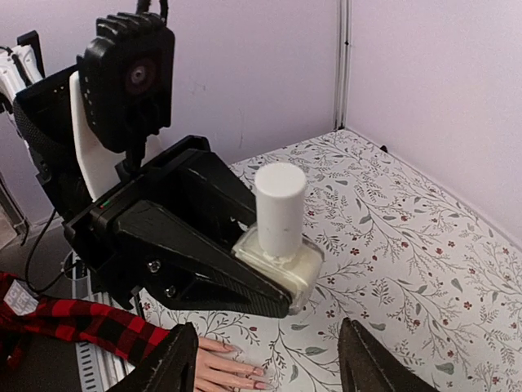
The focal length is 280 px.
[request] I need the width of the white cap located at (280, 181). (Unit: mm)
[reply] 14 mm
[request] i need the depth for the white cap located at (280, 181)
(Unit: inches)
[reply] 3.2 in
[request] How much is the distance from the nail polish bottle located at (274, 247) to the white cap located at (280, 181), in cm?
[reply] 2.6 cm
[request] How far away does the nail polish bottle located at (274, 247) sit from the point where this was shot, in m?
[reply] 0.095 m
